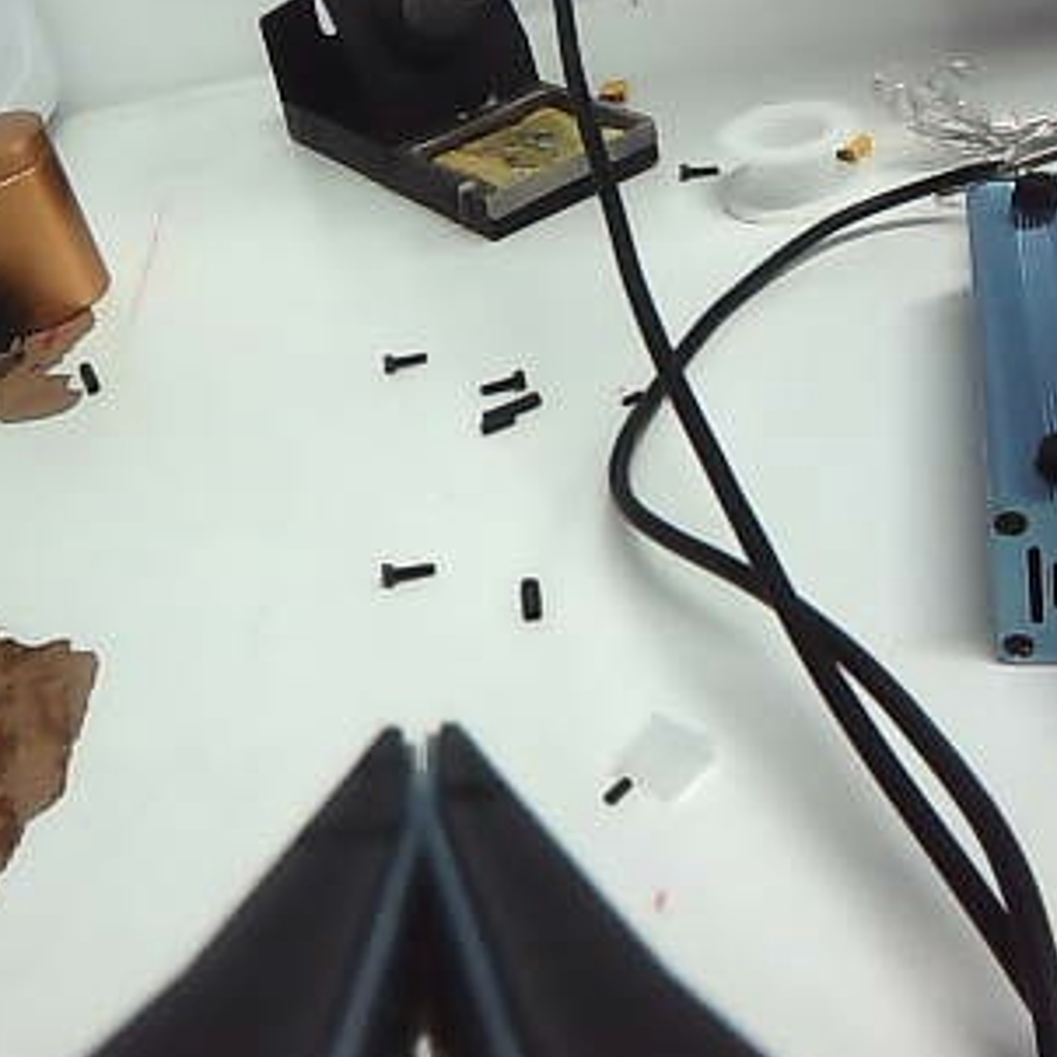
After flipping this image so left swaps with right, is the tape roll on the left or right?
left
Starting at the middle of the photo, does the path to the tape roll head towards or away from the right border?
towards
